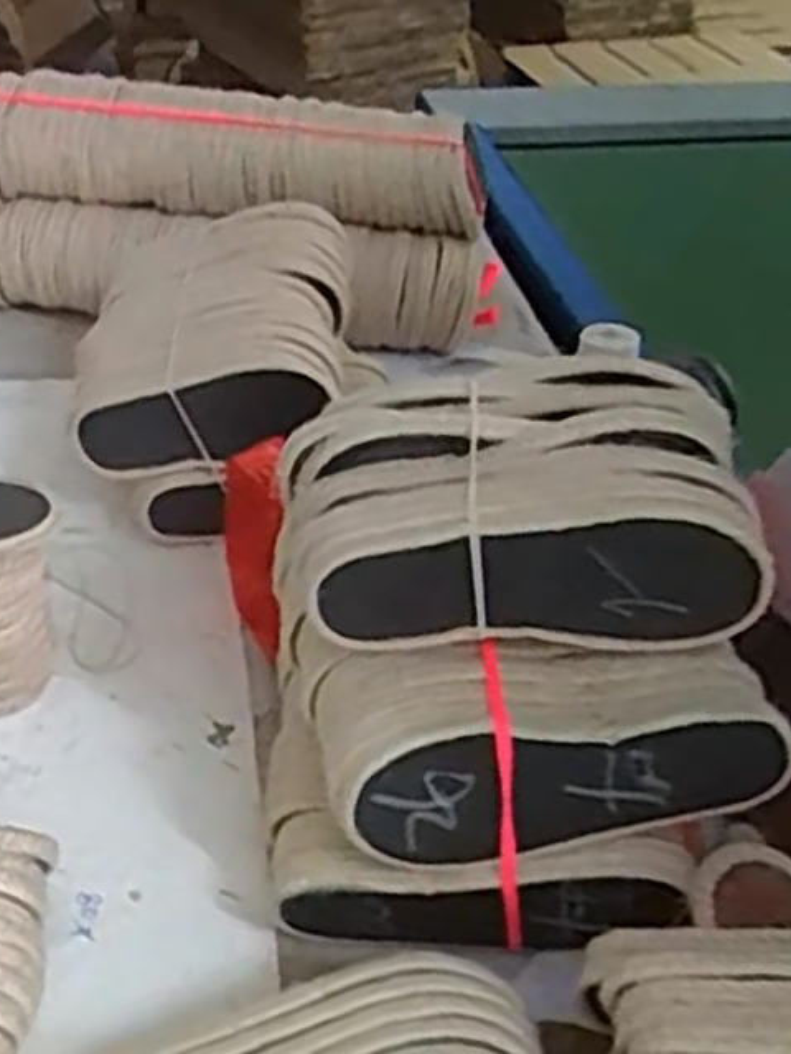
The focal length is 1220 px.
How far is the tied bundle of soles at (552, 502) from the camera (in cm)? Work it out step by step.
Edges: (276, 552), (769, 552)
Actual size ≈ 20.6 cm
Size in pixels = 769 − 276 = 493 px
Depth = focal length × actual size / size in pixels = 1220 × 20.6 / 493 = 51.0 cm
